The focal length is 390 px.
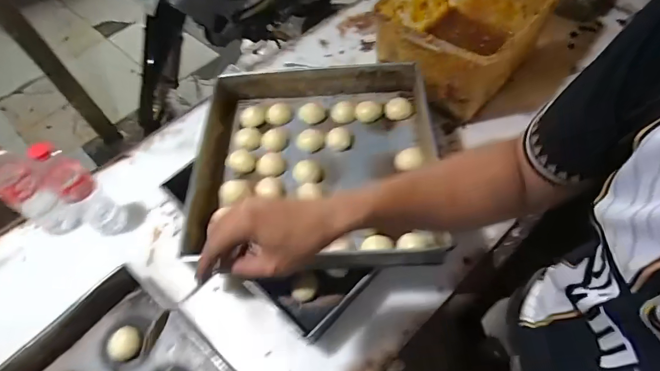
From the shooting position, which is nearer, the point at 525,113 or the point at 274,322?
the point at 274,322

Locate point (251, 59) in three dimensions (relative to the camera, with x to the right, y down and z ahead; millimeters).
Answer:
(-530, -851, 2657)

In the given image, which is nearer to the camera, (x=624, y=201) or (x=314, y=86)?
(x=624, y=201)

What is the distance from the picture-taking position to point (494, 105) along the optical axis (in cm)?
89.0

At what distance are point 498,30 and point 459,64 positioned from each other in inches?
12.66

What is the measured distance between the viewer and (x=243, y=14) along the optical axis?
7.334 ft

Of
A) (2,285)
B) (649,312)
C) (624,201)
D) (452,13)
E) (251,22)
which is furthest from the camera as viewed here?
(251,22)

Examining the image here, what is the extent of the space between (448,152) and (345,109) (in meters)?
0.245

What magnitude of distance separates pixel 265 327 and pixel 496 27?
2.901 feet

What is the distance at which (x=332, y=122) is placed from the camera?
2.637 feet

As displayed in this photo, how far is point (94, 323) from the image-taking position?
0.678 m

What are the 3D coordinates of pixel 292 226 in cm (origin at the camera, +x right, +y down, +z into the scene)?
(-3.6, 4.0, 37.8)

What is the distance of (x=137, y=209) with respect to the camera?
32.49 inches

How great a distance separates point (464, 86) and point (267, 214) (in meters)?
0.560

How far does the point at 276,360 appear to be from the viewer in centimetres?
63.6

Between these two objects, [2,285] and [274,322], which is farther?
[2,285]

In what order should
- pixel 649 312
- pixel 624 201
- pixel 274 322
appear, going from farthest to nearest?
pixel 274 322
pixel 624 201
pixel 649 312

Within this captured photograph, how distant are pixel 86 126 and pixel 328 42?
2.041 metres

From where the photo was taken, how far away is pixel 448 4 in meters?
1.055

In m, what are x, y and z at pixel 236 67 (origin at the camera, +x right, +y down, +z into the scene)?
(-0.641, -0.808, 2.704)

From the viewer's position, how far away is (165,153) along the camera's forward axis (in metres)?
0.926

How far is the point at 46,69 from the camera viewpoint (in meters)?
1.921

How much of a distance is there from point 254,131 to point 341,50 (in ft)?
1.325
